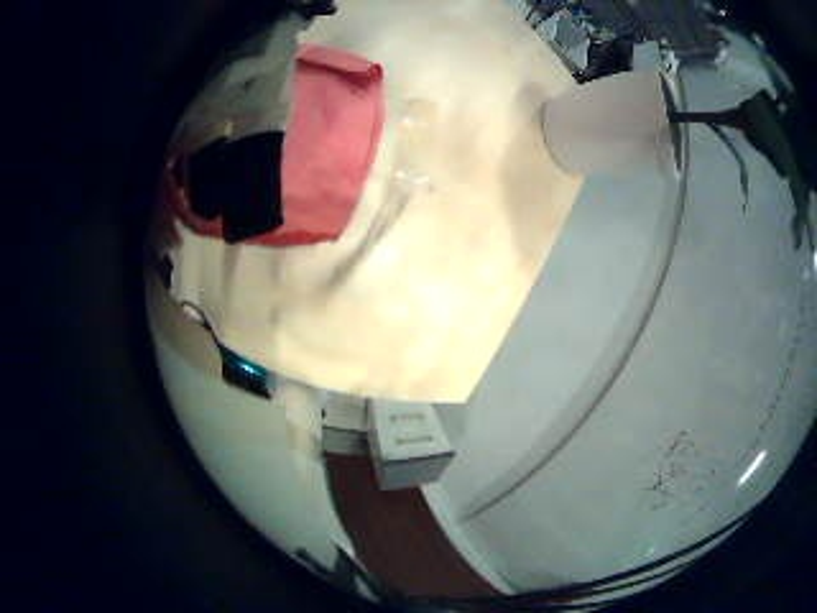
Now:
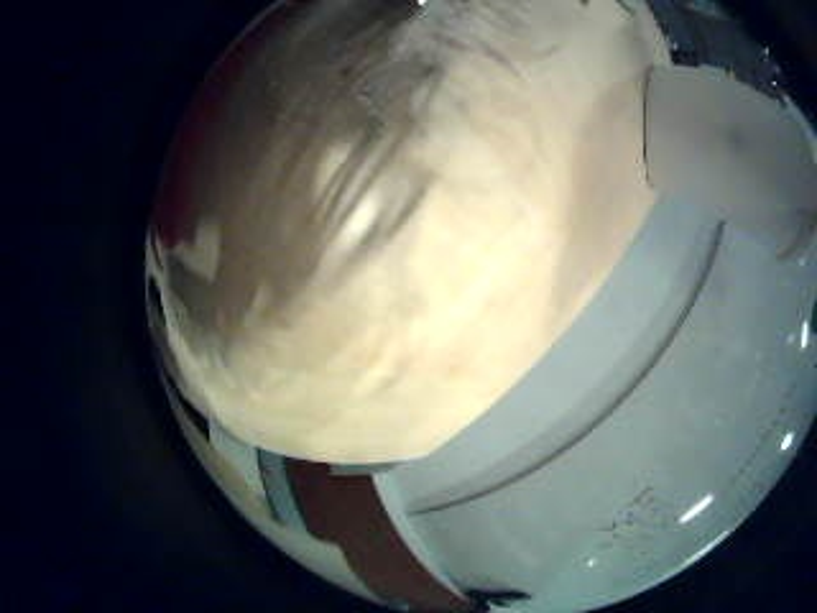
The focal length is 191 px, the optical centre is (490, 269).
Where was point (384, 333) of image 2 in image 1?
[437, 258]
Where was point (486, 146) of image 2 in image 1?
[463, 186]
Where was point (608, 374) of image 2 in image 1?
[613, 332]
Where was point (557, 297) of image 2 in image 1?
[520, 247]
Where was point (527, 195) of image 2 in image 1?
[483, 198]
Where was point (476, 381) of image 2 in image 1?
[485, 303]
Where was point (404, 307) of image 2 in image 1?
[445, 246]
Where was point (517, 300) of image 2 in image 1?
[493, 246]
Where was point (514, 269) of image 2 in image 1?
[487, 229]
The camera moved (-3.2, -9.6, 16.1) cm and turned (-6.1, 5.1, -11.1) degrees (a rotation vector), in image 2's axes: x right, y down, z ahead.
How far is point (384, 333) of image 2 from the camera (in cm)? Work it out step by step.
Match in image 1: (437, 258)
Lens distortion: too large to triangulate
Estimated depth ≈ 9.6 cm
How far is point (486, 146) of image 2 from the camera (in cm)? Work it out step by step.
Match in image 1: (463, 186)
Lens distortion: too large to triangulate
Estimated depth ≈ 7.8 cm
